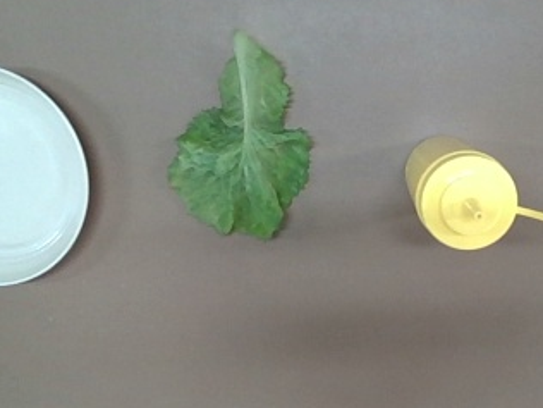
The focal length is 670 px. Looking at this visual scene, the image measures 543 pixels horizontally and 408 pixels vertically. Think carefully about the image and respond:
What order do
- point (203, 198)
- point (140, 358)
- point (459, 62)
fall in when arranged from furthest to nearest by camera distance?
point (140, 358) → point (203, 198) → point (459, 62)

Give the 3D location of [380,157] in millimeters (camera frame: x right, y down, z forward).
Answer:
(96, -40, 583)

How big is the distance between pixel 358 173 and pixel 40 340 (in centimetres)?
35.0

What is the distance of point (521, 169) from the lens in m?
0.567

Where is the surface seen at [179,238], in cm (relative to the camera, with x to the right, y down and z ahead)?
(-8.4, 3.3, 62.2)

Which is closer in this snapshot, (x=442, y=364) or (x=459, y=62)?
(x=459, y=62)

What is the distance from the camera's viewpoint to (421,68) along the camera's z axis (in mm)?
566

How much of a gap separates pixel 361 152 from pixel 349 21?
0.361 ft

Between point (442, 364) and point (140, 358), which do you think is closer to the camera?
point (442, 364)

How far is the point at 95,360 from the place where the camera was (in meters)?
0.655

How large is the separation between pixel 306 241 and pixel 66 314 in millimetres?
245

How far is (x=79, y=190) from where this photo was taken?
24.09 inches

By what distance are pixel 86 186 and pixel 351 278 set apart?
0.251 meters

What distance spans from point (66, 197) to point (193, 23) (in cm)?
19.4

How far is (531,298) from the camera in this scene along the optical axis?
58.3cm

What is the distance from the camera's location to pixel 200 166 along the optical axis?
592mm

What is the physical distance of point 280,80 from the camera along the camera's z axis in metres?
0.577

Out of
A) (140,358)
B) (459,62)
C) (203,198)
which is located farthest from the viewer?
(140,358)

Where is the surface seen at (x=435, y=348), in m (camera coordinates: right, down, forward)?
(0.153, 0.135, 0.604)

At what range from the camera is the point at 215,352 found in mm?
635

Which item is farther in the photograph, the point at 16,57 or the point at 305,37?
the point at 16,57

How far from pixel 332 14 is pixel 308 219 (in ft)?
0.580

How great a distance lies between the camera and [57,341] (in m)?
0.657
